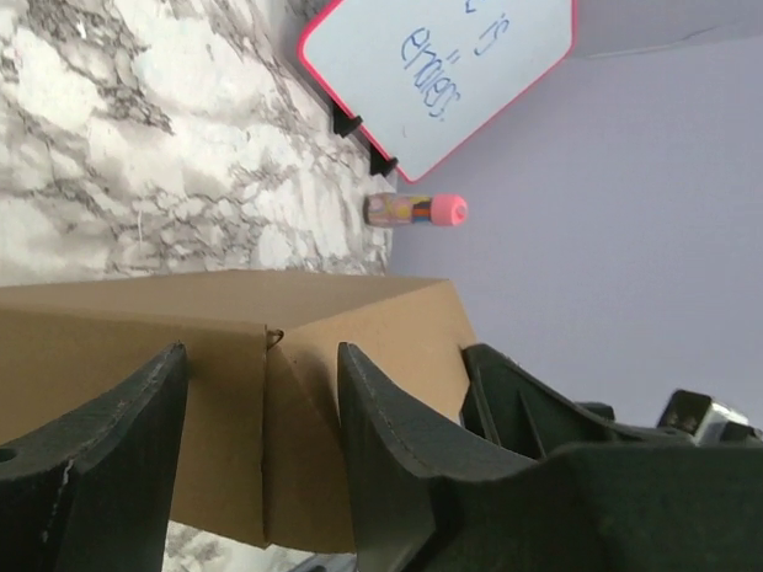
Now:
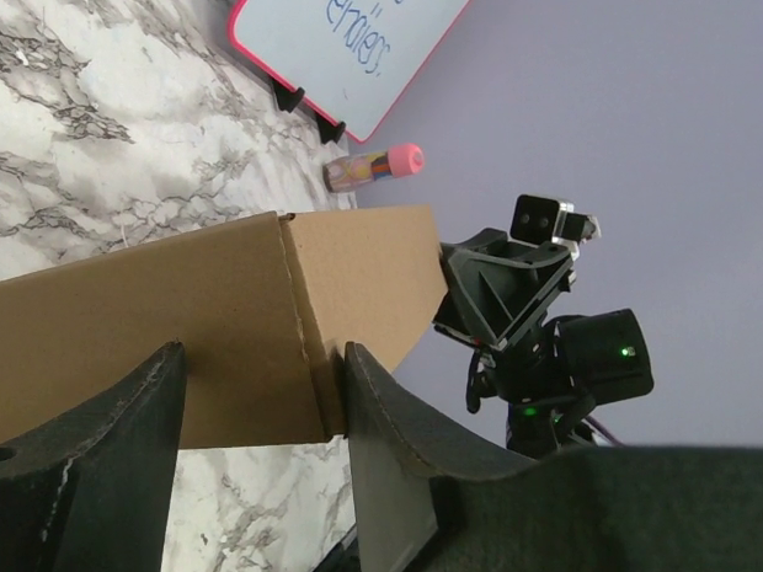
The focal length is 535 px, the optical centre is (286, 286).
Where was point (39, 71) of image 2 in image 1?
[95, 47]
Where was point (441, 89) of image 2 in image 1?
[503, 147]
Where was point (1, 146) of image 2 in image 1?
[38, 111]
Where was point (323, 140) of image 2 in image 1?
[371, 171]
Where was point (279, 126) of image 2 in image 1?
[330, 148]
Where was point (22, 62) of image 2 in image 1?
[80, 34]
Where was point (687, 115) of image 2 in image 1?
[751, 232]
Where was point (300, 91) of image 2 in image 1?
[358, 119]
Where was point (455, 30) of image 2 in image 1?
[532, 93]
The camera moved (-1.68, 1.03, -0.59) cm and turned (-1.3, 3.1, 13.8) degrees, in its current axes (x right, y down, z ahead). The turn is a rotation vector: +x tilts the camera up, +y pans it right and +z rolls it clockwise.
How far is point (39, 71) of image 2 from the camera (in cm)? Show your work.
In image 1: (95, 47)
Lens distortion: small
Without the rotation = (95, 47) rotated by (1.3, -3.1, -13.8) degrees = (5, 84)
Shift in x = 5 - 39 = -34 px
Pixels from centre = 5 - 286 = -281 px
Depth = (focal length * move right - pixels from centre * move ahead) / shift = (535 * (-1.68) - (-281) * (-0.59)) / (-34) = (-898.8 - 165.79) / (-34) = -1064.59 / (-34) = 31.3 cm
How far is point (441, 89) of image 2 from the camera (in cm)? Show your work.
In image 1: (503, 147)
Lens distortion: small
Without the rotation = (503, 147) rotated by (1.3, -3.1, -13.8) degrees = (432, 93)
Shift in x = 432 - 441 = -9 px, too small to triangulate
Depth by eye ~ 86.0 cm
